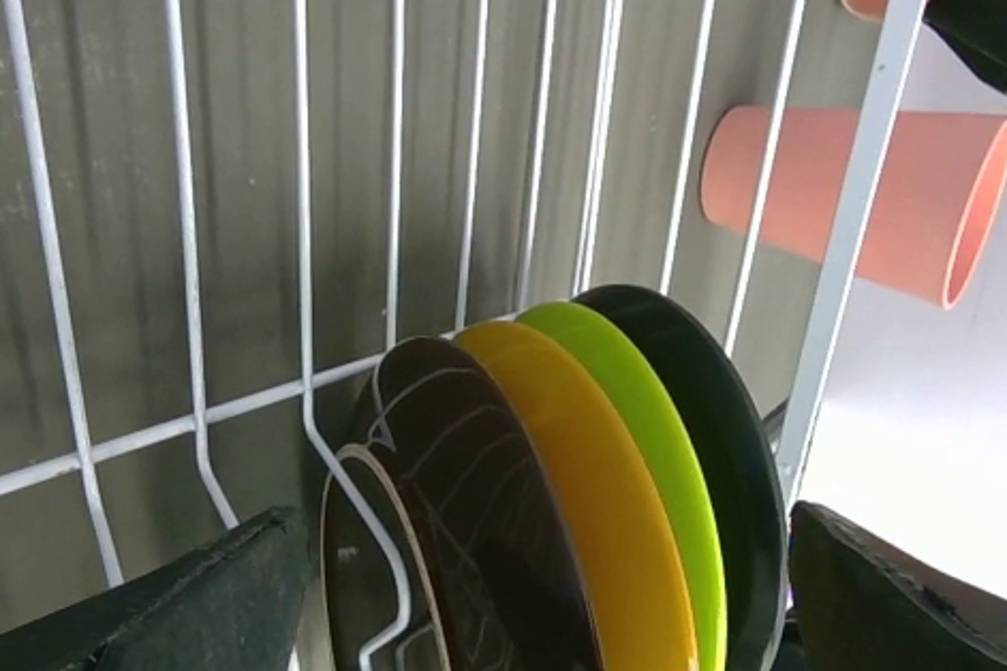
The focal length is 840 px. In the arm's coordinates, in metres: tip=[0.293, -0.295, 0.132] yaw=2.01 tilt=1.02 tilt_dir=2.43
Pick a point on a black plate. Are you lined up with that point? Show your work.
Black plate: pixel (721, 415)
Where the gripper would land if it went straight down: (184, 374)
Error right in the image: about 0.092 m
Error up in the image: about -0.023 m
Image right, in the arm's axes = (cos(yaw), sin(yaw)) = (cos(2.01), sin(2.01)) = (-0.425, 0.905)
Image up, in the arm's axes = (-sin(yaw), cos(yaw)) = (-0.905, -0.425)
Move = error right * image right + error up * image up = 0.092 * (-0.425, 0.905) + (-0.023) * (-0.905, -0.425) = (-0.018, 0.093) m
Goal = tip + move = (0.293, -0.295) + (-0.018, 0.093) = (0.275, -0.202) m
Length of the move = sqrt((-0.018)^2 + 0.093^2) = 0.095 m
Lined up (within 0.02 m)? 0.095 >= 0.02, so no
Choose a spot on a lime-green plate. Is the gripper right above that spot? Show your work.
Lime-green plate: pixel (582, 330)
Where the gripper would land if it went straight down: (184, 374)
Error right in the image: about 0.077 m
Error up in the image: about -0.001 m
Image right, in the arm's axes = (cos(yaw), sin(yaw)) = (cos(2.01), sin(2.01)) = (-0.425, 0.905)
Image up, in the arm's axes = (-sin(yaw), cos(yaw)) = (-0.905, -0.425)
Move = error right * image right + error up * image up = 0.077 * (-0.425, 0.905) + (-0.001) * (-0.905, -0.425) = (-0.032, 0.070) m
Goal = tip + move = (0.293, -0.295) + (-0.032, 0.070) = (0.261, -0.225) m
Length of the move = sqrt((-0.032)^2 + 0.070^2) = 0.077 m
Lined up (within 0.02 m)? 0.077 >= 0.02, so no
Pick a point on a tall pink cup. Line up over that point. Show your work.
Tall pink cup: pixel (948, 159)
Where the gripper would land if it went straight down: (184, 374)
Error right in the image: about 0.294 m
Error up in the image: about 0.010 m
Image right, in the arm's axes = (cos(yaw), sin(yaw)) = (cos(2.01), sin(2.01)) = (-0.425, 0.905)
Image up, in the arm's axes = (-sin(yaw), cos(yaw)) = (-0.905, -0.425)
Move = error right * image right + error up * image up = 0.294 * (-0.425, 0.905) + 0.010 * (-0.905, -0.425) = (-0.134, 0.262) m
Goal = tip + move = (0.293, -0.295) + (-0.134, 0.262) = (0.159, -0.033) m
Length of the move = sqrt((-0.134)^2 + 0.262^2) = 0.294 m
Lined up to begin with (within 0.02 m)? 0.294 >= 0.02, so no
